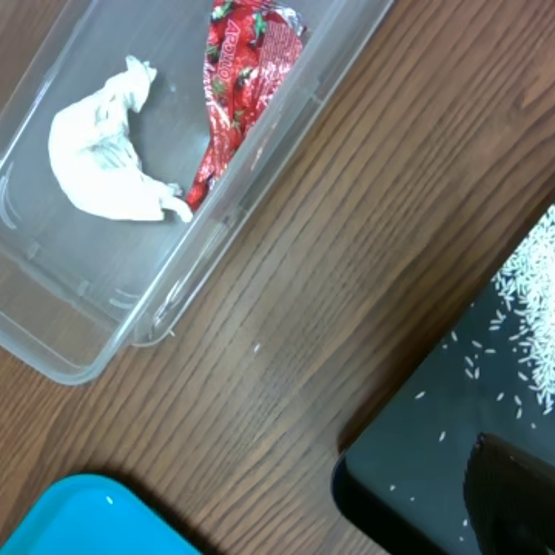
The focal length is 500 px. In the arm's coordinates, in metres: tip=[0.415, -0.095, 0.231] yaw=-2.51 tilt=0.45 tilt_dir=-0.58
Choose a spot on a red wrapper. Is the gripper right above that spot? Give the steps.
Red wrapper: pixel (253, 51)
Spot straight below the gripper: (285, 326)
Gap right in the picture: about -0.018 m
Gap up in the picture: about 0.165 m
Picture right, in the arm's axes = (cos(yaw), sin(yaw)) = (cos(-2.51), sin(-2.51)) = (-0.807, -0.590)
Picture up, in the arm's axes = (-sin(yaw), cos(yaw)) = (0.590, -0.807)
Move = gap right * picture right + gap up * picture up = -0.018 * (-0.807, -0.590) + 0.165 * (0.590, -0.807) = (0.112, -0.123) m
Goal = tip + move = (0.415, -0.095) + (0.112, -0.123) = (0.527, -0.218) m
Length of the move = sqrt(0.112^2 + (-0.123)^2) = 0.166 m
Lined up (within 0.02 m)? 0.166 >= 0.02, so no
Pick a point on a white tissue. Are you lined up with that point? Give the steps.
White tissue: pixel (110, 190)
Spot straight below the gripper: (285, 326)
Gap right in the picture: about -0.106 m
Gap up in the picture: about 0.085 m
Picture right, in the arm's axes = (cos(yaw), sin(yaw)) = (cos(-2.51), sin(-2.51)) = (-0.807, -0.590)
Picture up, in the arm's axes = (-sin(yaw), cos(yaw)) = (0.590, -0.807)
Move = gap right * picture right + gap up * picture up = -0.106 * (-0.807, -0.590) + 0.085 * (0.590, -0.807) = (0.136, -0.006) m
Goal = tip + move = (0.415, -0.095) + (0.136, -0.006) = (0.551, -0.101) m
Length of the move = sqrt(0.136^2 + (-0.006)^2) = 0.136 m
Lined up (within 0.02 m)? 0.136 >= 0.02, so no
